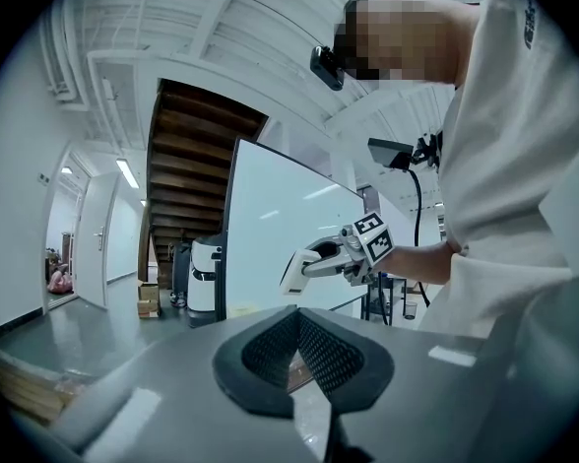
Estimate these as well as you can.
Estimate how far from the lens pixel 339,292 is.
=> 0.90 metres
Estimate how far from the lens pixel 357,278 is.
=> 0.30 metres
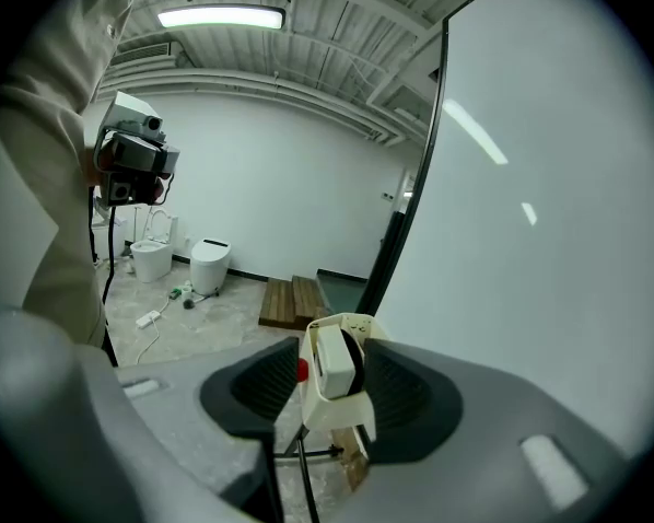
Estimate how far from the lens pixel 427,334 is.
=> 0.15 metres
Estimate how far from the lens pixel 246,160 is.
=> 1.84 metres
